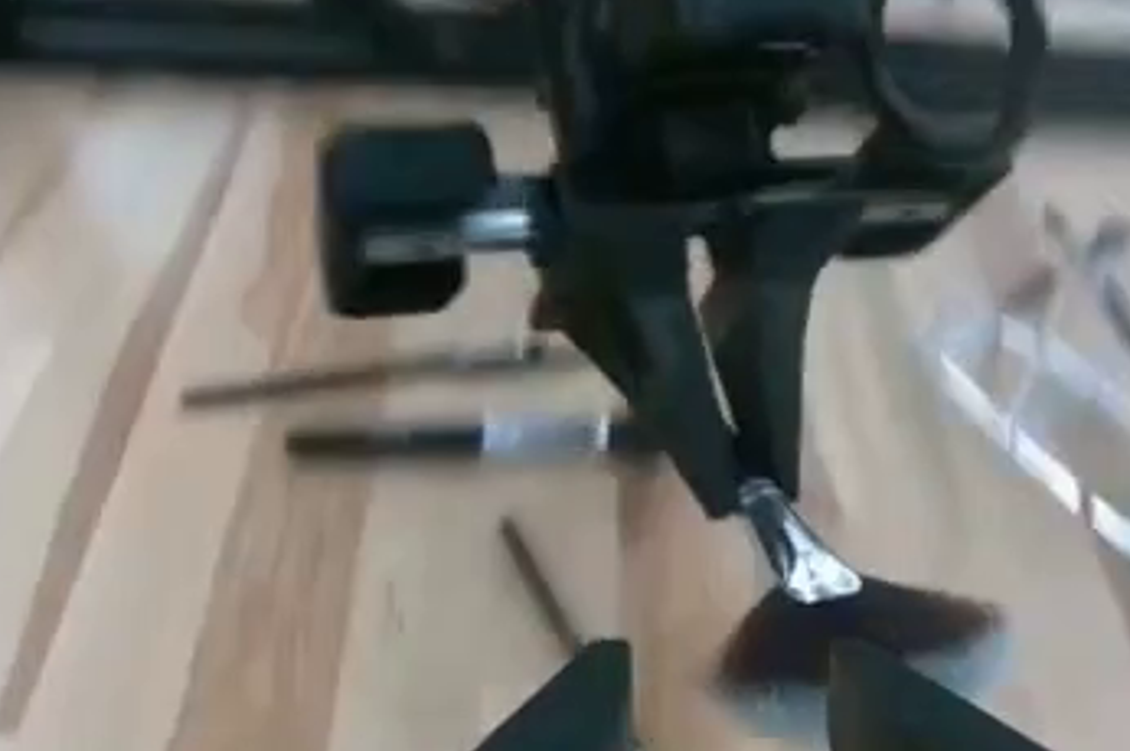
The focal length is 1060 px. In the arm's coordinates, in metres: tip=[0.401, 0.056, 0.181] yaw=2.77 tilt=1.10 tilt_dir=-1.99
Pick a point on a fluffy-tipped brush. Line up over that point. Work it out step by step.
Fluffy-tipped brush: at (827, 605)
Going straight down, the gripper lands: below the image
Error right in the image ~ 0.036 m
Error up in the image ~ 0.067 m
Image right, in the arm's axes = (cos(yaw), sin(yaw)) = (cos(2.77), sin(2.77)) = (-0.932, 0.363)
Image up, in the arm's axes = (-sin(yaw), cos(yaw)) = (-0.363, -0.932)
Move = error right * image right + error up * image up = 0.036 * (-0.932, 0.363) + 0.067 * (-0.363, -0.932) = (-0.058, -0.049) m
Target = tip + move = (0.401, 0.056) + (-0.058, -0.049) = (0.343, 0.007) m
Length of the move = sqrt((-0.058)**2 + (-0.049)**2) = 0.076 m
Lined up to begin with (within 0.02 m)? 0.076 >= 0.02, so no
